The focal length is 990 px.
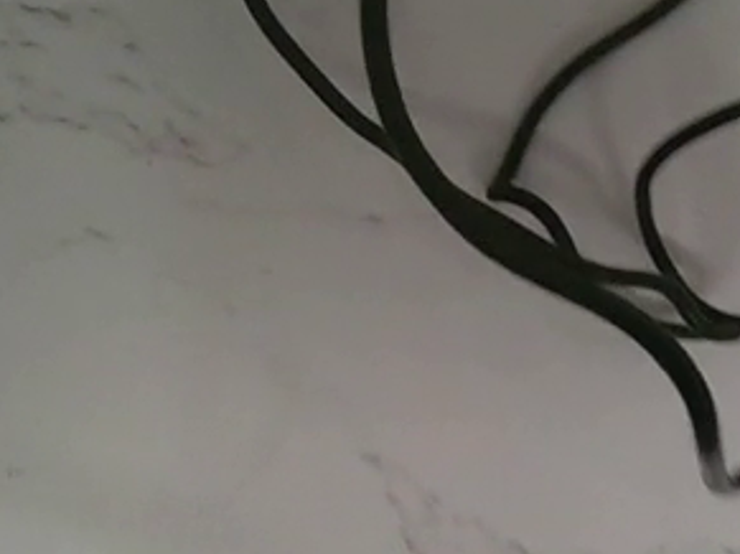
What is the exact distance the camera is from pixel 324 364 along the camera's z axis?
0.16m

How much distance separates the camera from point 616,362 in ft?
0.54

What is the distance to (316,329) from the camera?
0.16 m

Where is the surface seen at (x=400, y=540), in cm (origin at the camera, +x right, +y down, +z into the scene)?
(0.5, 4.3, 16.1)

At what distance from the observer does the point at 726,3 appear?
0.16 m

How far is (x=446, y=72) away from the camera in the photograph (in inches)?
6.18

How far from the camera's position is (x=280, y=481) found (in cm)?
15.7

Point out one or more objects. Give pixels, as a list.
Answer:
- looped black cable (596, 204)

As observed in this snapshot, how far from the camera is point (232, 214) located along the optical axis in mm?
153

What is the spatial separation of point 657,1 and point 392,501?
0.306ft

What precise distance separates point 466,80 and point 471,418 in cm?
5.4

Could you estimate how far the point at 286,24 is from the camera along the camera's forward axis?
0.501 feet

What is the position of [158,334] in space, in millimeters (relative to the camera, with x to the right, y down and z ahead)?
(-30, 9, 153)

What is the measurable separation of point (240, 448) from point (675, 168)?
0.277 ft

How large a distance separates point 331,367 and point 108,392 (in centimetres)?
3.2
